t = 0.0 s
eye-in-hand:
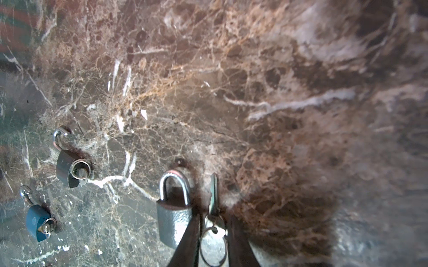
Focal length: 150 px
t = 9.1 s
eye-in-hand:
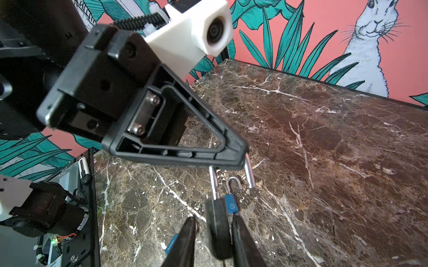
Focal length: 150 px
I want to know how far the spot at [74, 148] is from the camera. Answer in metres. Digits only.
0.596

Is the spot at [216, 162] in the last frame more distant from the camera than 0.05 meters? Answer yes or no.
yes

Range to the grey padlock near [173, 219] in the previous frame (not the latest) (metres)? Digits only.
0.099

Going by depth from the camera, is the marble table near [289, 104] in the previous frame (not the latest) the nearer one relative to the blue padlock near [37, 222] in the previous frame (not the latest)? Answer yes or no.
yes

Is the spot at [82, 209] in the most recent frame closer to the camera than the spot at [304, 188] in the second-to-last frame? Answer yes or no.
no

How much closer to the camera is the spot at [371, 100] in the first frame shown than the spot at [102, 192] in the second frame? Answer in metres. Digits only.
0.384

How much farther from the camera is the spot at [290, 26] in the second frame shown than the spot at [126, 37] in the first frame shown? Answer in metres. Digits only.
0.337

